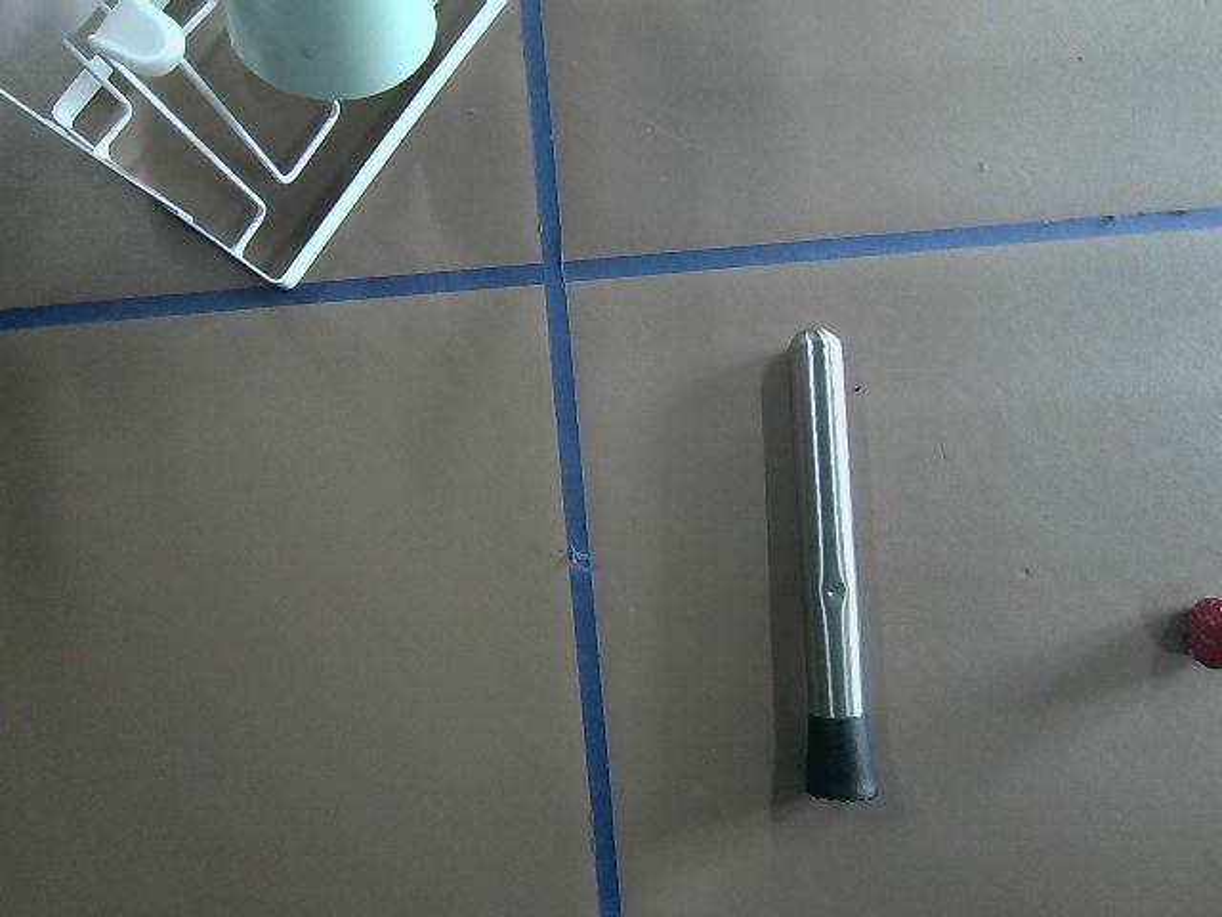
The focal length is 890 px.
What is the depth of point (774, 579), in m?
0.412
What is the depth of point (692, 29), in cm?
41.9
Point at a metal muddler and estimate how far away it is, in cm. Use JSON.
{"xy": [837, 749], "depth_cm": 38.9}
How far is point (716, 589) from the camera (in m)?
0.411
